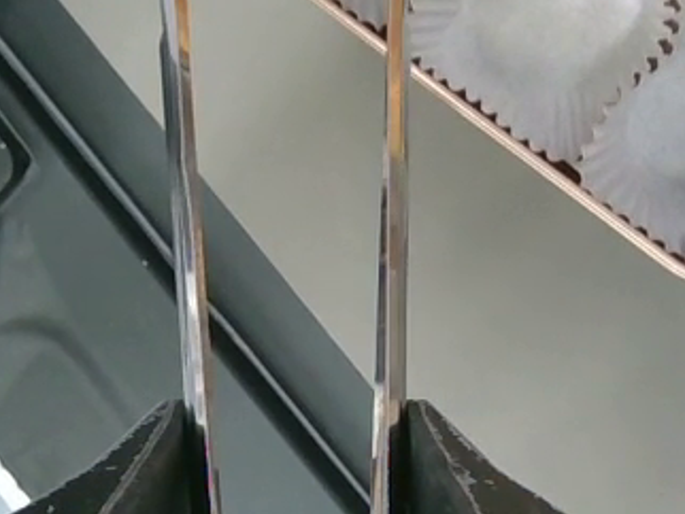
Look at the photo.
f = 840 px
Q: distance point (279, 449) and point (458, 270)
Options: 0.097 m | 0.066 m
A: 0.097 m
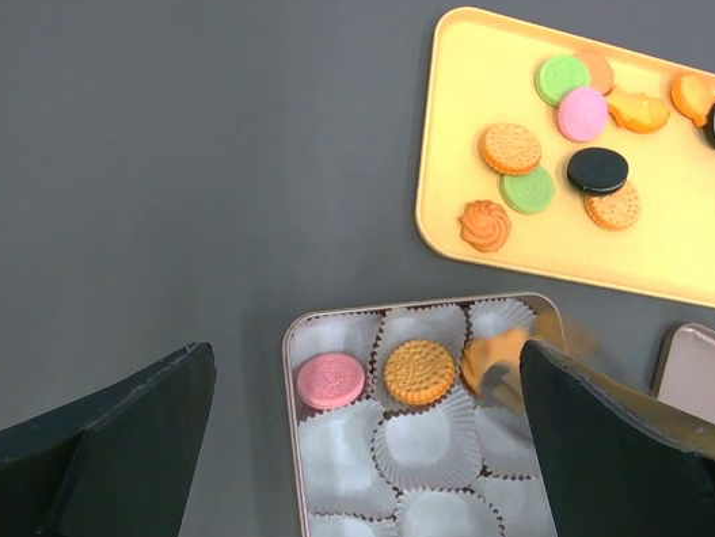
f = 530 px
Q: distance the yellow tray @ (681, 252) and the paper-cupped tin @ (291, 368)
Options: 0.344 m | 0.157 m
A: 0.344 m
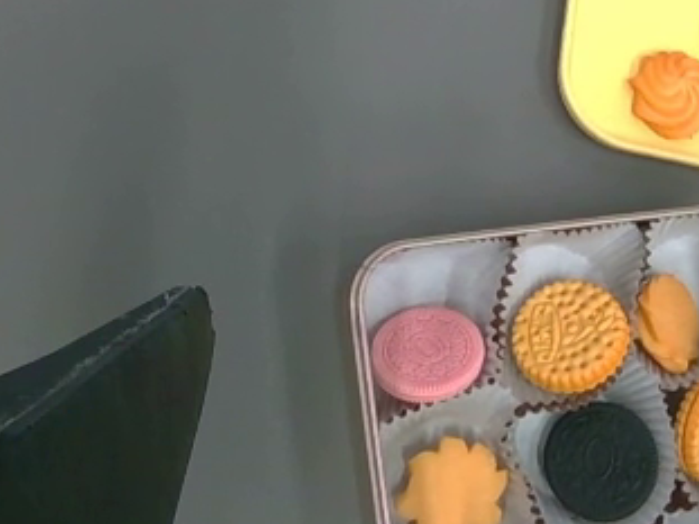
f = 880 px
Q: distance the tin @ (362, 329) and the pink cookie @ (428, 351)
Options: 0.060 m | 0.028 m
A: 0.028 m
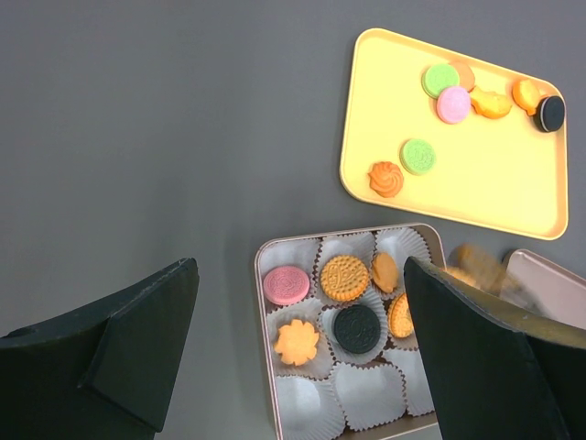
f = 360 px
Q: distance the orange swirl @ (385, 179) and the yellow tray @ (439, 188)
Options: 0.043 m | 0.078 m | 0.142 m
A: 0.078 m
